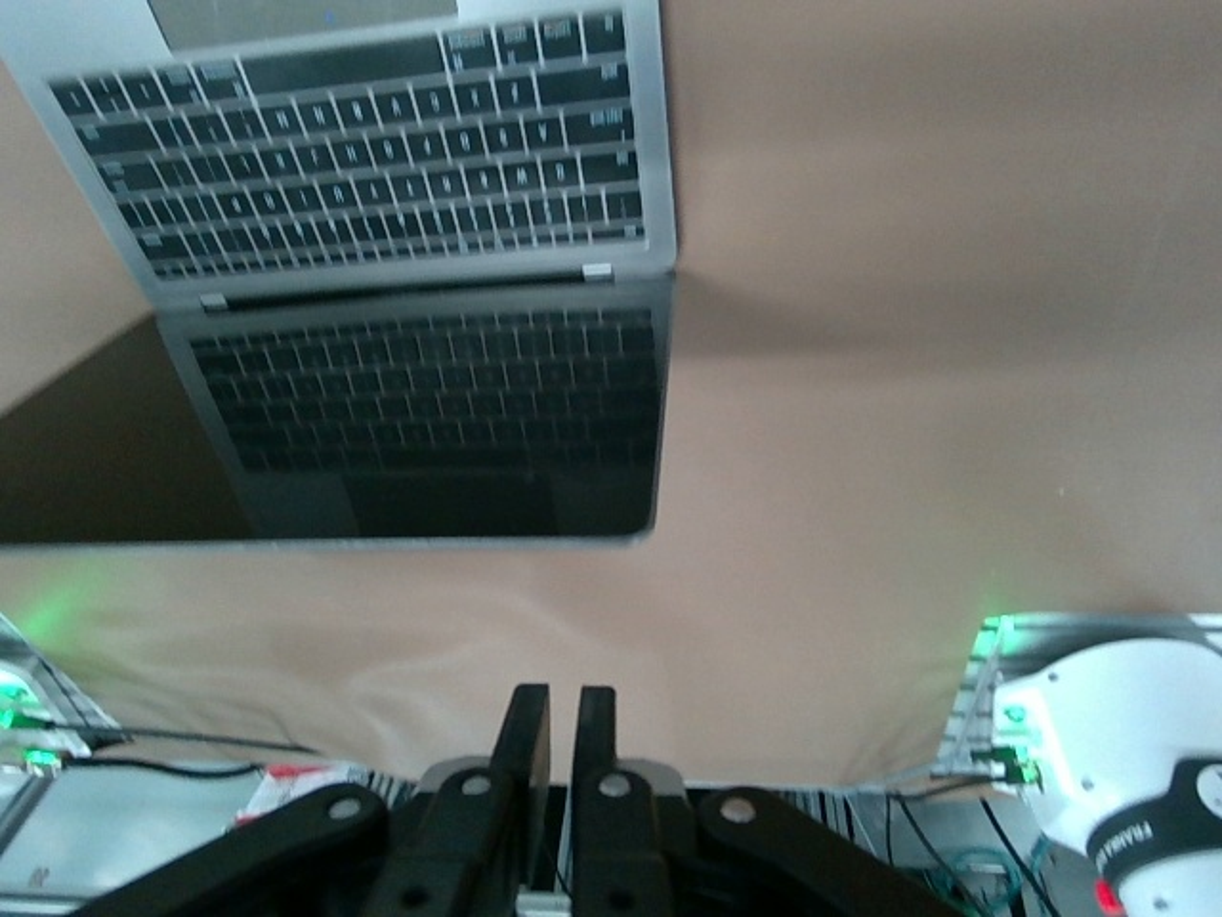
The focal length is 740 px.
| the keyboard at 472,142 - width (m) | 0.100 |
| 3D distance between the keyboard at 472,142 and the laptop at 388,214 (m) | 0.060 |
